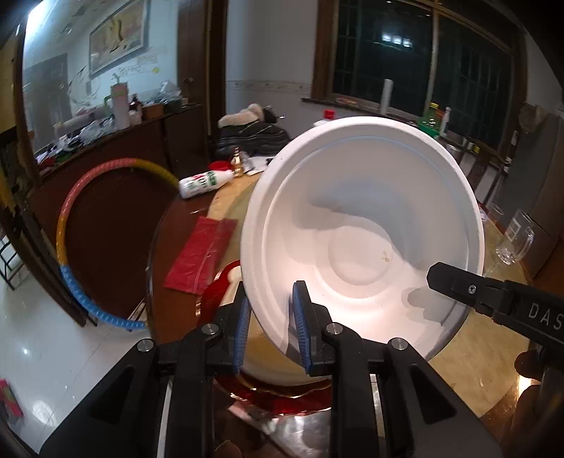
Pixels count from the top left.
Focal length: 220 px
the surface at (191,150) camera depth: 139.1 cm
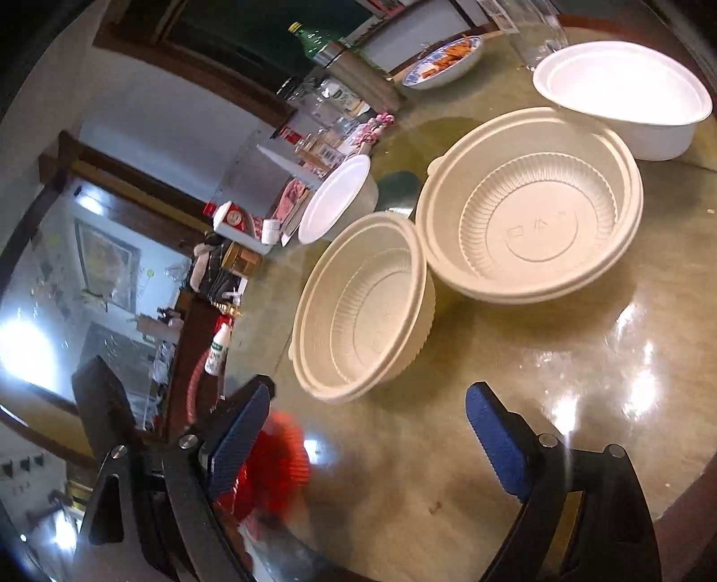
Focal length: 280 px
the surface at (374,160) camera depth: 38.7 cm
